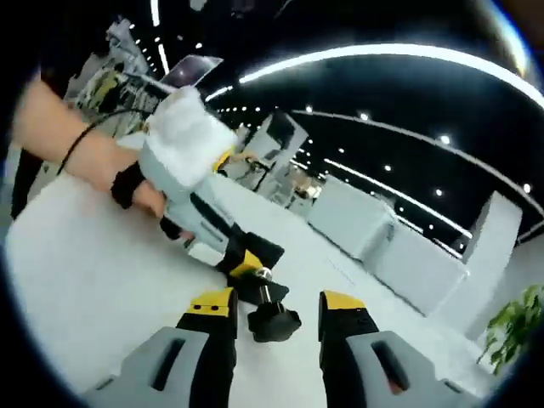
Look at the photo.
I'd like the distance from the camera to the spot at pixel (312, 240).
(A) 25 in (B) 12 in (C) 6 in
A
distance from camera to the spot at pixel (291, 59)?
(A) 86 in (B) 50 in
A
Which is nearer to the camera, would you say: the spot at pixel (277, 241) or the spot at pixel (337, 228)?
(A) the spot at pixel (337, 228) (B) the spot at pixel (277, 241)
B
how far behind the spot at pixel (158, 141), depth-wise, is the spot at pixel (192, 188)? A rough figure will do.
1 in
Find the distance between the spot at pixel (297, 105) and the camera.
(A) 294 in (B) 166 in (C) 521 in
B
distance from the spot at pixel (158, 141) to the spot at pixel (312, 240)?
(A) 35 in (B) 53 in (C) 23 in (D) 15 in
C
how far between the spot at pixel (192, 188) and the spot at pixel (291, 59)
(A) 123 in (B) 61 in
A
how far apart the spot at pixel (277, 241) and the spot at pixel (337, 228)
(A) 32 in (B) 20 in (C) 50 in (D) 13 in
B
